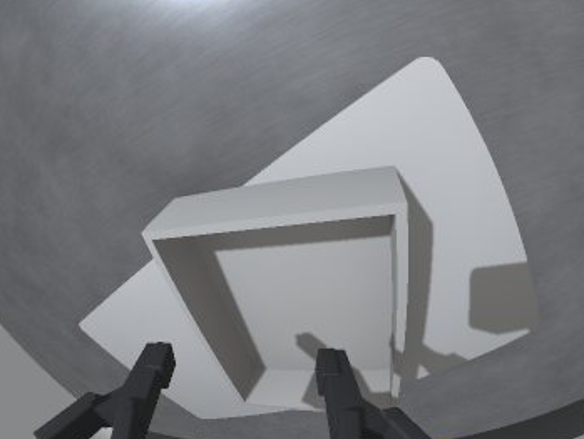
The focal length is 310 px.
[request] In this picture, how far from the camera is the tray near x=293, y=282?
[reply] 20.5 cm.
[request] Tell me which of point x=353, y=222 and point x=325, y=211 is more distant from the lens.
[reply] Point x=353, y=222.
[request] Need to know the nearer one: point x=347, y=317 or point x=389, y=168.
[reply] Point x=389, y=168.
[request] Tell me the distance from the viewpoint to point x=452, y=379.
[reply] 24.6 cm.
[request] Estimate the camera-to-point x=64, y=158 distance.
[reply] 19.1 cm.
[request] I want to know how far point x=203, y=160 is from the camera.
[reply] 17.6 cm.
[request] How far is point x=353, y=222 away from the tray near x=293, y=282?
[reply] 6.1 cm.
